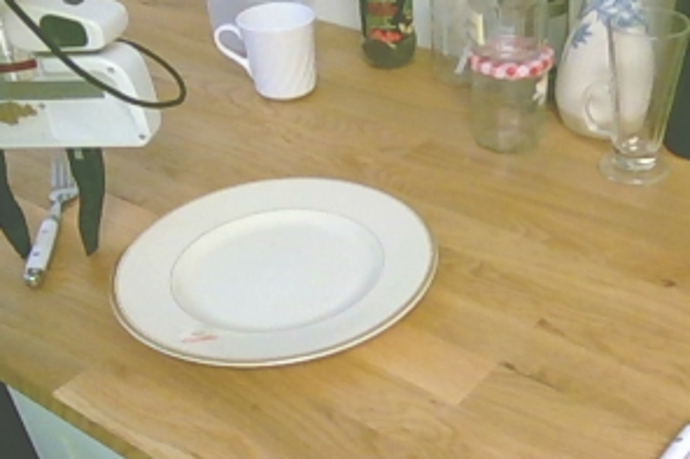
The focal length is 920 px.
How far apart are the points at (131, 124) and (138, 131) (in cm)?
0.7
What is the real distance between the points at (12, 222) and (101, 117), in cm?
13.4
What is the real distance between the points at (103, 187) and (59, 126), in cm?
6.4
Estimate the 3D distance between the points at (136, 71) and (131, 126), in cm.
4.2
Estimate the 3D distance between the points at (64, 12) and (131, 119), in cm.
8.7
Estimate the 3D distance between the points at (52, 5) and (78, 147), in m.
0.111
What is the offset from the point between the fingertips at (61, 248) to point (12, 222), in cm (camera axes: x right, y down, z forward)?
-3.2, -2.0, -1.9
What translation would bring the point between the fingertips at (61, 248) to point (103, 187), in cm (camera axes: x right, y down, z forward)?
4.5, -4.8, -2.4
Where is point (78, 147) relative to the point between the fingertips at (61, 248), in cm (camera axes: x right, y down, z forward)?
3.8, -7.5, -5.6
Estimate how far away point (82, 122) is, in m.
0.707
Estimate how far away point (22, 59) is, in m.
0.677
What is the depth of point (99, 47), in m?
0.667
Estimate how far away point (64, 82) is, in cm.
69.4
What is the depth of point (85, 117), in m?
0.706
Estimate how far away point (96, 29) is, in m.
0.660
